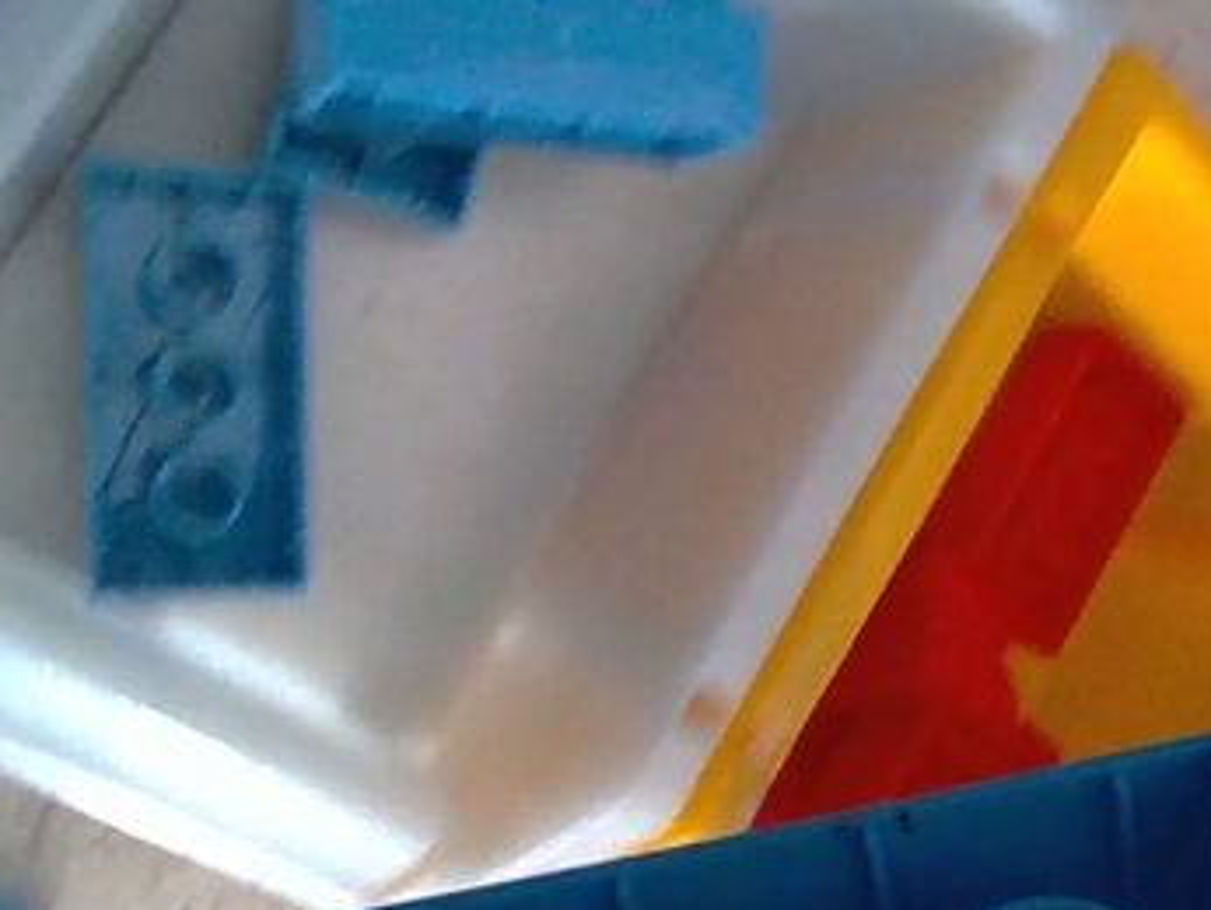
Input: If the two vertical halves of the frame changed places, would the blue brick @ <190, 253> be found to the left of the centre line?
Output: no
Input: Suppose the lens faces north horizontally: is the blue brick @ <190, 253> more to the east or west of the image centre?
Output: west
